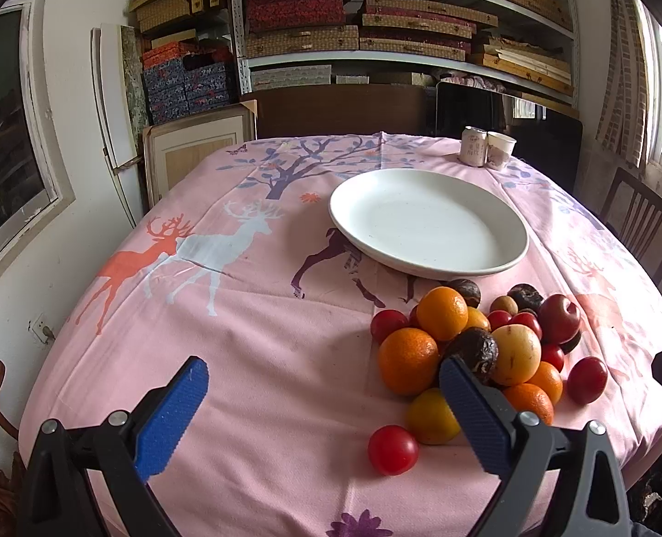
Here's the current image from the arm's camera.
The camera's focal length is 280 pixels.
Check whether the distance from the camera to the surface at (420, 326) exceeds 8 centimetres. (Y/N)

Y

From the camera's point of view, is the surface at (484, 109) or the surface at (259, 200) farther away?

The surface at (484, 109)

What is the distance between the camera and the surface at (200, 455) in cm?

13.8 centimetres

